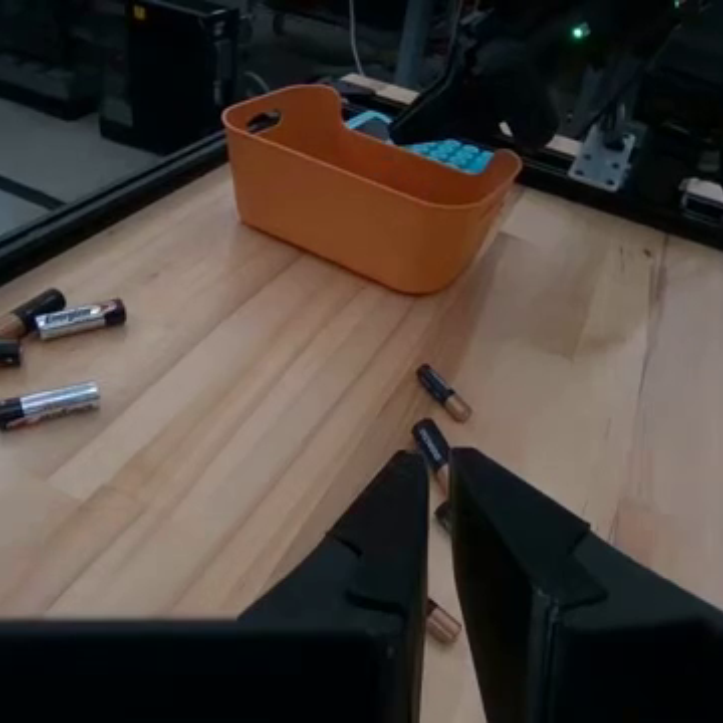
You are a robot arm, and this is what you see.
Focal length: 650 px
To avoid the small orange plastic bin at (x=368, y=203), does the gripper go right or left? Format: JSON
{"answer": "right"}

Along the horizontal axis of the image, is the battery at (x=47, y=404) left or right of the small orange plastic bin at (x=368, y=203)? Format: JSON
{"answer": "left"}

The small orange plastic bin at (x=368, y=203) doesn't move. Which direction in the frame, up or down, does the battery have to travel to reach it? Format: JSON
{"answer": "up"}

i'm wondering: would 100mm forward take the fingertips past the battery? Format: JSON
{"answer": false}

